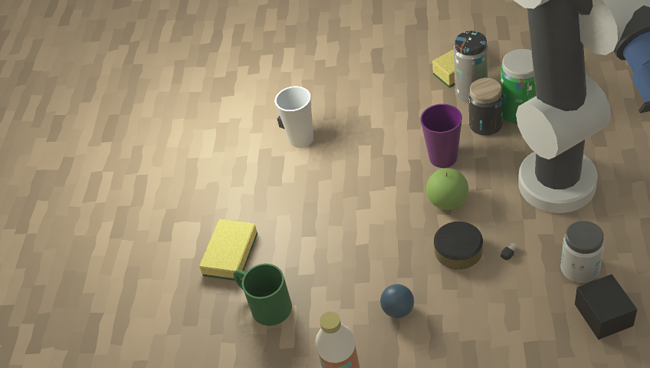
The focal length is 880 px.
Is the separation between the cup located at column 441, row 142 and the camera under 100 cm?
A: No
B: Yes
A
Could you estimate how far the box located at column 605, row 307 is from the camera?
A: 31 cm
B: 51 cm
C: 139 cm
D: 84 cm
C
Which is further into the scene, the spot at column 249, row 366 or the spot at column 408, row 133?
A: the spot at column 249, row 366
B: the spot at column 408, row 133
B
